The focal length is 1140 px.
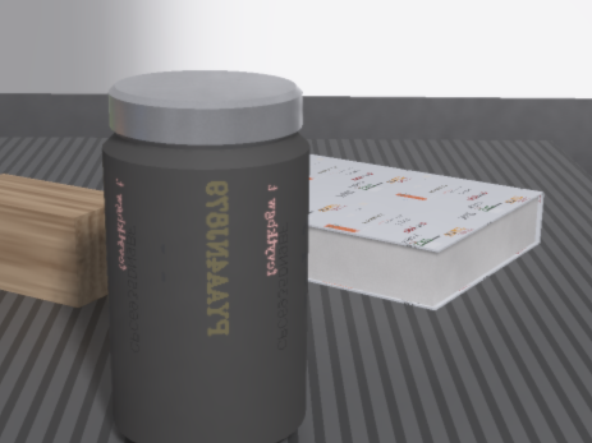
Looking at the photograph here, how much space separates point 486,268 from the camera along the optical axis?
56.8 centimetres

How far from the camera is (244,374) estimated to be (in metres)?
0.368

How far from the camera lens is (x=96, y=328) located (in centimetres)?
49.5

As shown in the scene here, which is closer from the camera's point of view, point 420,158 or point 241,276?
point 241,276

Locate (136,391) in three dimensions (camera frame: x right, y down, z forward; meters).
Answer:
(-0.053, 0.056, 0.376)

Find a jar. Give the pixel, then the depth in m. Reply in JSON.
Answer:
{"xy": [207, 262], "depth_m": 0.354}

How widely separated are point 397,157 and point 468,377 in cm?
37.6

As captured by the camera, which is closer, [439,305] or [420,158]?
[439,305]

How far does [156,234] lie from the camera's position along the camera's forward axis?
0.354 m

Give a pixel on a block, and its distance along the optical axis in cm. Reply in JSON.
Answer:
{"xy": [27, 238], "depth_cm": 52.4}

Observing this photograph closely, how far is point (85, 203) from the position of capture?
529 millimetres

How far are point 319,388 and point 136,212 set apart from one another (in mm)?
121

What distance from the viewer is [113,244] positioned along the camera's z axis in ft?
1.213

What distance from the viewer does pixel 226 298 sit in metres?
0.359

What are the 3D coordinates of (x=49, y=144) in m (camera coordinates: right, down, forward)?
(-0.179, -0.056, 0.835)

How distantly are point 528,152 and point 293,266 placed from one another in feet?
1.624

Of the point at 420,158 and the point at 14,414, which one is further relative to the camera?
the point at 420,158

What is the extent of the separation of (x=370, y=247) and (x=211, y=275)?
0.189 m

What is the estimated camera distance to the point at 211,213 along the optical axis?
35.0 centimetres
